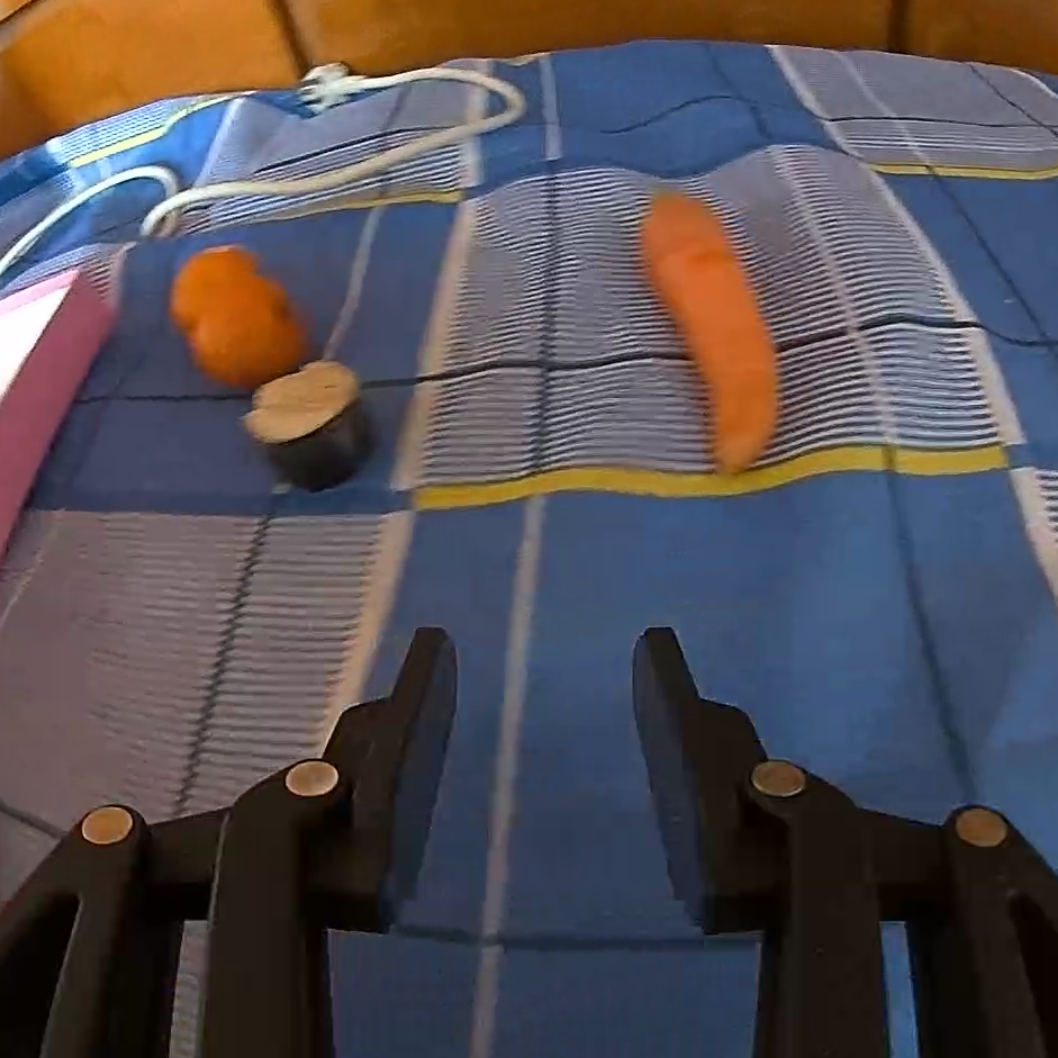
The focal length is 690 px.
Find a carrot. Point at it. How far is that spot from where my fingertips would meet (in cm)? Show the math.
Where the fingertips would meet: pixel (547, 651), depth ~ 12.9 cm
Carrot: pixel (692, 268), depth ~ 19.5 cm
Ahead = object depth - fingertip depth = 19.5 - 12.9 = 6.6 cm
Right of the fingertips ~ 4.3 cm
Down from the fingertips ~ -9.3 cm
Straight-line distance = sqrt(ahead**2 + right**2 + down**2) = sqrt(6.6**2 + 4.3**2 + (-9.3)**2) = 12.2 cm
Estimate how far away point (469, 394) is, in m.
0.205
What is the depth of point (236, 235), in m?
0.279
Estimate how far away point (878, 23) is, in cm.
34.0
